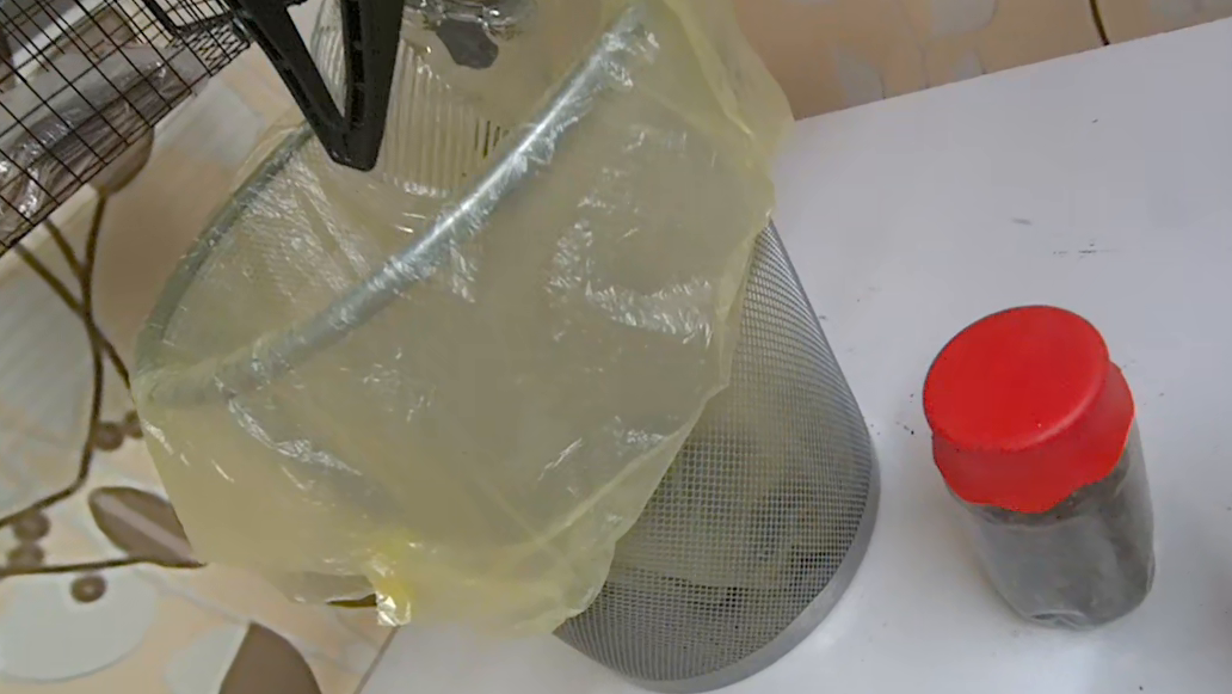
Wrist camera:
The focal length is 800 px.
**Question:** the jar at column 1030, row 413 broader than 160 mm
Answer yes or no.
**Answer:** no

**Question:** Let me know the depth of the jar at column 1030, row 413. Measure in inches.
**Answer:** Around 10.7 in.

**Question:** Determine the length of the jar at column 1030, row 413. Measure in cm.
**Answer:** I'd guess 13.2 cm.

